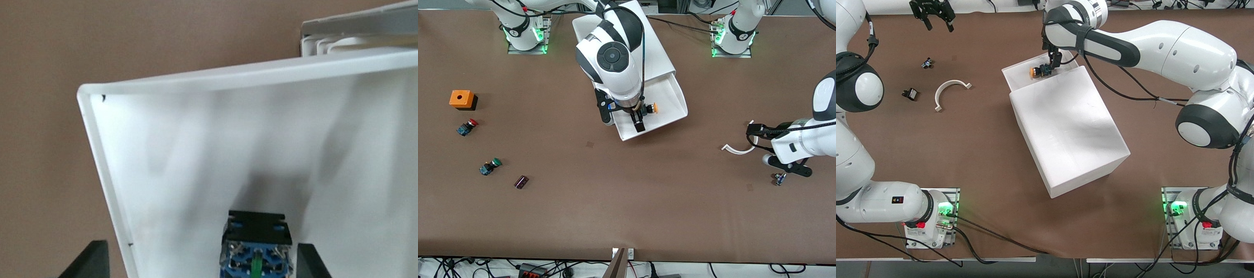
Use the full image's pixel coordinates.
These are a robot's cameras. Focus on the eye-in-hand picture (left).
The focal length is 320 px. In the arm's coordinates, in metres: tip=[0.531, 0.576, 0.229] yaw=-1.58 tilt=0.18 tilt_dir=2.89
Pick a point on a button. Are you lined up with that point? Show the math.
Button: pixel (256, 259)
Spot straight below the gripper: (209, 221)
Offset right in the picture ~ 0.026 m
Offset up in the picture ~ -0.001 m
Picture right, in the arm's axes = (cos(yaw), sin(yaw)) = (cos(-1.58), sin(-1.58)) = (-0.009, -1.000)
Picture up, in the arm's axes = (-sin(yaw), cos(yaw)) = (1.000, -0.009)
Move = offset right * picture right + offset up * picture up = 0.026 * (-0.009, -1.000) + (-0.001) * (1.000, -0.009) = (-0.001, -0.026) m
New position = tip + move = (0.531, 0.576) + (-0.001, -0.026) = (0.530, 0.550) m
Length of the move = sqrt((-0.001)**2 + (-0.026)**2) = 0.026 m
Lined up (within 0.02 m)? 0.026 >= 0.02, so no
